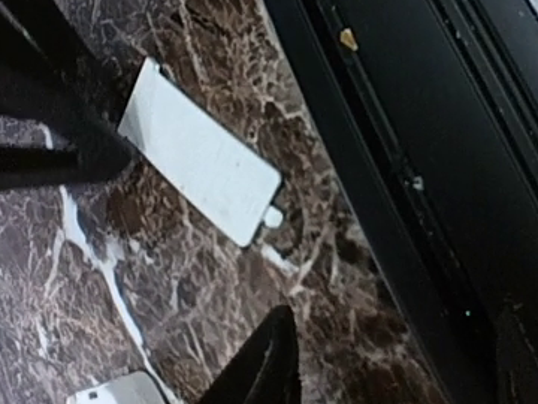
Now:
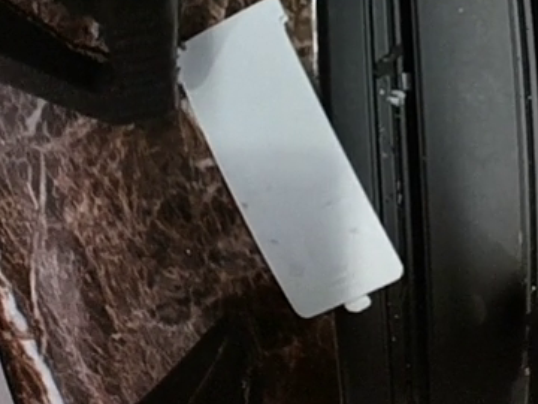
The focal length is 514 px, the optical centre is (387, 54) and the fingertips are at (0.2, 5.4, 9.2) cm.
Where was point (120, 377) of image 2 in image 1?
out of view
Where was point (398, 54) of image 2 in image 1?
[396, 149]
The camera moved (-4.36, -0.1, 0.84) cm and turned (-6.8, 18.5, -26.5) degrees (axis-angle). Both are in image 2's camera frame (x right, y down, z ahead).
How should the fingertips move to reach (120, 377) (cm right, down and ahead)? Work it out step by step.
Match in image 1: out of view, so can't triangulate
Estimated depth: about 9.4 cm
Right of the camera: about -6.4 cm
Down from the camera: about 7.7 cm
Offset = (right, down, depth) - fingertips = (-6.4, 7.7, 9.4) - (0.2, 5.4, 9.2) = (-6.6, 2.3, 0.2) cm
Between the fingers? no
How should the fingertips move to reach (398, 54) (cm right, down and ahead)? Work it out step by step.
Match in image 1: (396, 149)
Lens distortion: small
Corrected for the turn = (396, 149) rotated by (6.8, -18.5, 26.5) degrees = (200, 47)
Shift in x = 200 - 398 = -198 px
Pixels from centre = 200 - 387 = -187 px
Depth = (focal length * move right - pixels from centre * move ahead) / shift = (514 * (-4.36) - (-187) * 0.84) / (-198) = (-2241.04 - (-157.08)) / (-198) = -2083.96 / (-198) = 10.5 cm
Right of the camera = (x - centre x) * depth / focal length = (398 - 387) * 10.5 / 514 = 0.2 cm
Down from the camera = (y - centre y) * depth / focal length = (54 - 54) * 10.5 / 514 = 0.0 cm
Offset = (right, down, depth) - fingertips = (0.2, 0.0, 10.5) - (0.2, 5.4, 9.2) = (0.0, -5.4, 1.3) cm
Between the fingers? no
